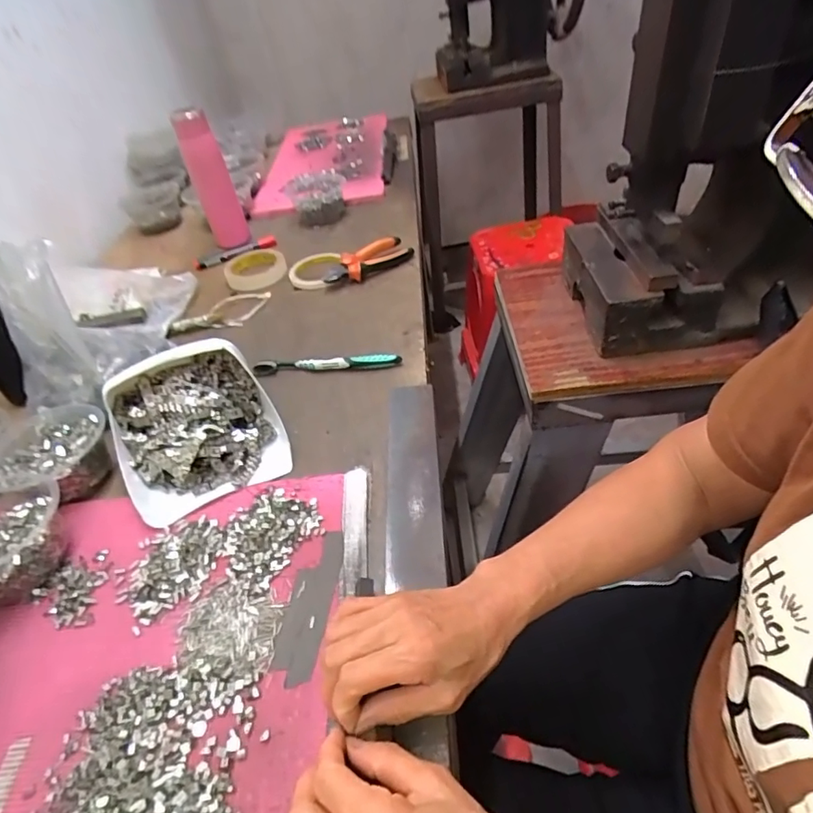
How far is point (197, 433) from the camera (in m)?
0.49
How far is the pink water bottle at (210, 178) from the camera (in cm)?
89.5
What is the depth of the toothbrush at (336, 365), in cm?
62.6
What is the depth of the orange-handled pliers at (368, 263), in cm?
79.0
